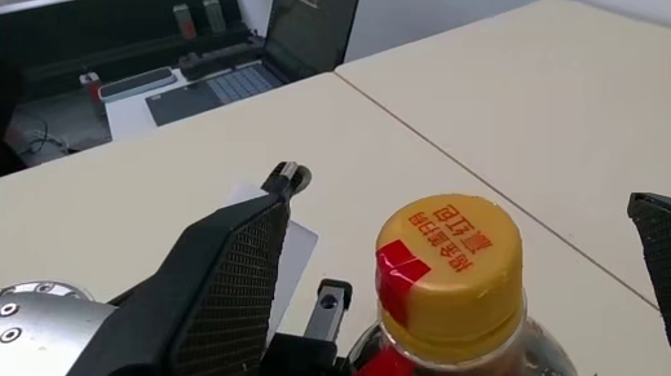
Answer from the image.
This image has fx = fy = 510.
- After flipping this image so left swaps with right, is the yellow cap at (449, 251) on the right or left?
- left
- Want the yellow cap at (449, 251) closer to the image centre? Push it from which side, right or left?
- right
